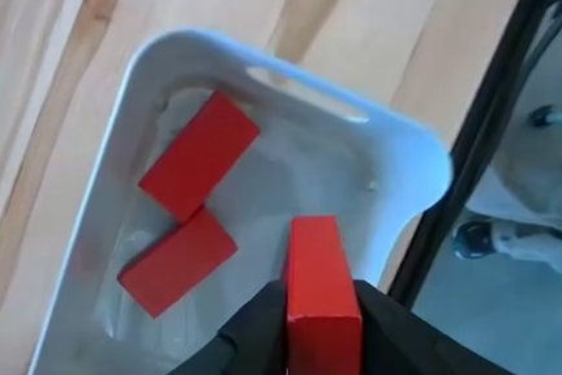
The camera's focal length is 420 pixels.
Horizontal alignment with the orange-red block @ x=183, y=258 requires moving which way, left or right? Left.
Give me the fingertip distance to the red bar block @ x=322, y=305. 2 centimetres.
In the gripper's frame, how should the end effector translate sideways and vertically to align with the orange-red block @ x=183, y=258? 6 centimetres to the left, 4 centimetres down.
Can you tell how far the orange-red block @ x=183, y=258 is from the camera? 23 centimetres.
